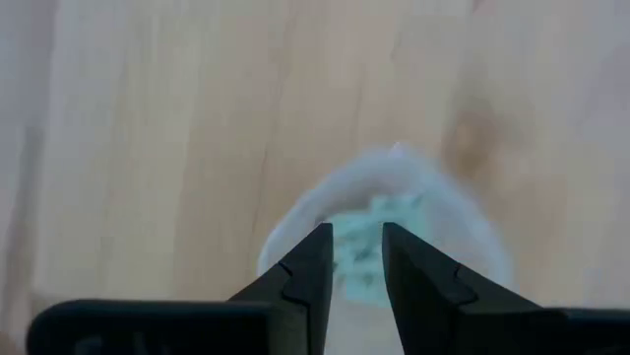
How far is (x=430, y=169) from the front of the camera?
169 millimetres

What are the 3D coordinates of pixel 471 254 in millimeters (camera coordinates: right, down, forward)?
(82, 40, 169)

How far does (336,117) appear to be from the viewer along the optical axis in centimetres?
17.1

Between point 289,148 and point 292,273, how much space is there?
0.113m

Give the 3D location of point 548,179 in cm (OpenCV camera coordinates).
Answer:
(12.0, 0.0, 16.4)

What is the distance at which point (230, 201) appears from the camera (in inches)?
7.07

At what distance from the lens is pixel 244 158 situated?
17.7 cm

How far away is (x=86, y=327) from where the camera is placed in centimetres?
3.6

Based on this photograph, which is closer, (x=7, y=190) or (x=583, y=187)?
(x=583, y=187)

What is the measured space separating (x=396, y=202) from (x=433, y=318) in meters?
0.105

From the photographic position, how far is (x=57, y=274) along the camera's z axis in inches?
7.54

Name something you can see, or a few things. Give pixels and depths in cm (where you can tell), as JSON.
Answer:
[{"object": "clear bin", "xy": [463, 222]}, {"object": "pale green sachet", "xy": [388, 213], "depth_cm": 17.0}]

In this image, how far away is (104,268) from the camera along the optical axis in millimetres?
189

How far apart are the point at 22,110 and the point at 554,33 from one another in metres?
0.298

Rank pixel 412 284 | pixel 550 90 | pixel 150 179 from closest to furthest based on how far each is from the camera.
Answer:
pixel 412 284, pixel 550 90, pixel 150 179

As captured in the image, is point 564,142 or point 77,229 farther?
point 77,229

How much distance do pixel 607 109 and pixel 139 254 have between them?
0.265 meters

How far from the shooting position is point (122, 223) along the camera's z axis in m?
0.186
